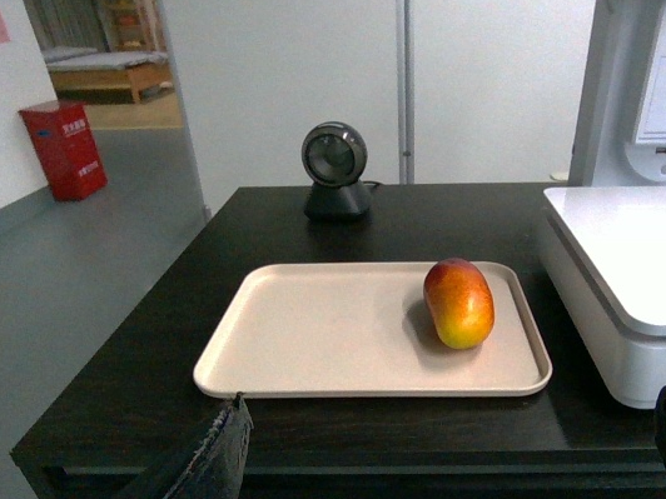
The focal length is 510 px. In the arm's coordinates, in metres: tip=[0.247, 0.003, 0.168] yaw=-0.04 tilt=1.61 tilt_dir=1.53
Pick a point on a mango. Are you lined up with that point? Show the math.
Mango: at (460, 303)
Spot straight below the gripper: below the image
Error right in the image ≈ 0.041 m
Error up in the image ≈ 0.312 m
Image right, in the arm's axes = (cos(yaw), sin(yaw)) = (cos(-0.04), sin(-0.04)) = (0.999, -0.040)
Image up, in the arm's axes = (-sin(yaw), cos(yaw)) = (0.040, 0.999)
Move = error right × image right + error up × image up = 0.041 × (0.999, -0.040) + 0.312 × (0.040, 0.999) = (0.053, 0.310) m
Goal = tip + move = (0.247, 0.003) + (0.053, 0.310) = (0.300, 0.313) m
Length of the move = √(0.053² + 0.310²) = 0.314 m
Lined up (within 0.02 m)? 0.314 ≥ 0.02, so no
